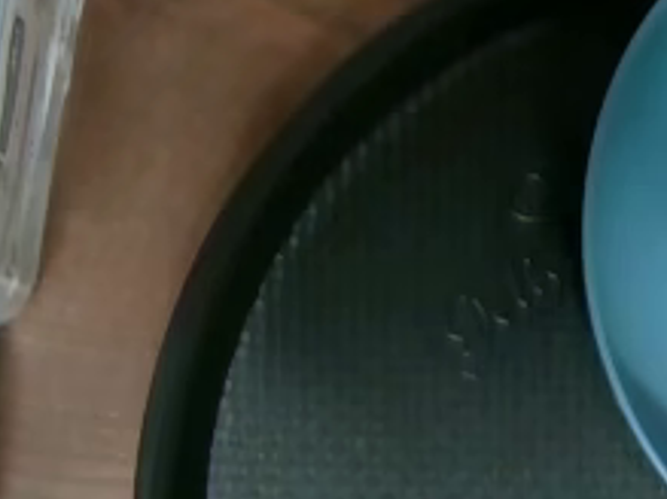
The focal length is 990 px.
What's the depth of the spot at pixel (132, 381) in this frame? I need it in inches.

11.2

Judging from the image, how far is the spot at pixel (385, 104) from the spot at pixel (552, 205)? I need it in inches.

2.2

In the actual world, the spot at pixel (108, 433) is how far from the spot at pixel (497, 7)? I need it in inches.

6.5

